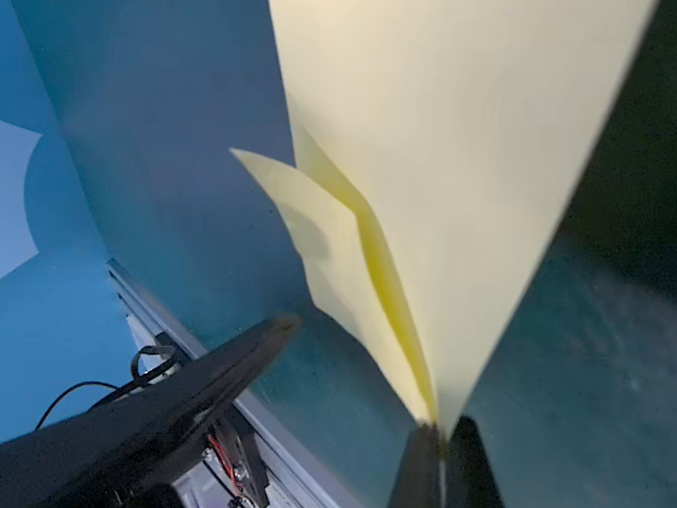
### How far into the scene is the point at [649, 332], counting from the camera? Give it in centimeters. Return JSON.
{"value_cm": 10.2}

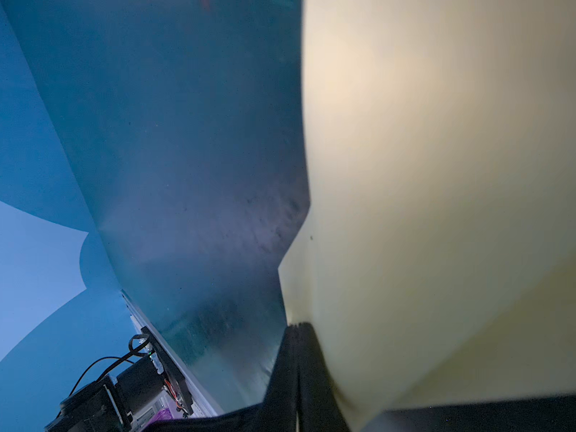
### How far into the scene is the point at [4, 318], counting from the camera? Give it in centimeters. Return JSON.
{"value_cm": 52.7}

